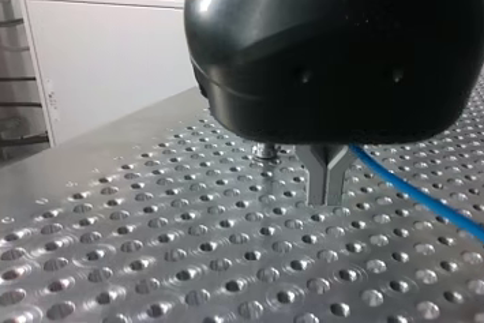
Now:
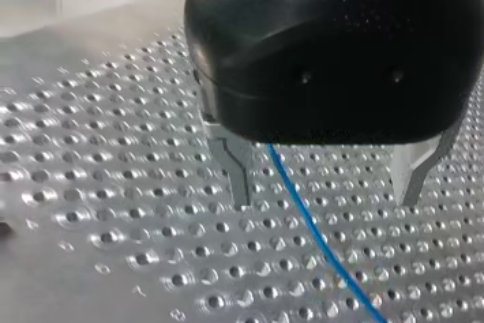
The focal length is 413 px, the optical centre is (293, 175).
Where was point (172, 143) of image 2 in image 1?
[226, 226]
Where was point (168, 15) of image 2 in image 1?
[174, 112]
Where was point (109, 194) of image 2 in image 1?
[166, 309]
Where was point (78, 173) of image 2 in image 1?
[114, 294]
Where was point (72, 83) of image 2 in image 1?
[84, 194]
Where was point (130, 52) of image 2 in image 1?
[144, 149]
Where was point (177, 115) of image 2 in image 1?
[221, 194]
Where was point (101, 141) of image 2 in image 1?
[135, 246]
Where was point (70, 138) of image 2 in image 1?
[93, 253]
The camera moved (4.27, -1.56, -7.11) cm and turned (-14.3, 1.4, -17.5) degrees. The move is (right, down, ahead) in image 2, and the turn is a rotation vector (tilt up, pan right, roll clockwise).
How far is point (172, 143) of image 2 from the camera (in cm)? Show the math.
In image 1: (226, 226)
Lens distortion: small
With the camera's turn undone = (226, 226) rotated by (14.3, -1.4, 17.5) degrees = (219, 100)
Parallax in x = 219 - 172 = 47 px
Pixels from centre = 219 - 293 = -74 px
Depth = (focal length * move right - pixels from centre * move ahead) / parallax = (413 * 4.27 - (-74) * (-7.11)) / 47 = (1763.51 - 526.14) / 47 = 1237.37 / 47 = 26.3 cm
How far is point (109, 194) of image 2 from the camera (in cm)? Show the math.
In image 1: (166, 309)
Lens distortion: small
With the camera's turn undone = (166, 309) rotated by (14.3, -1.4, 17.5) degrees = (142, 160)
Parallax in y = 160 - 194 = -34 px
Pixels from centre = 160 - 175 = -15 px
Depth = (focal length * move down - pixels from centre * move ahead) / parallax = (413 * (-1.56) - (-15) * (-7.11)) / (-34) = (-644.28 - 106.65) / (-34) = -750.93 / (-34) = 22.1 cm
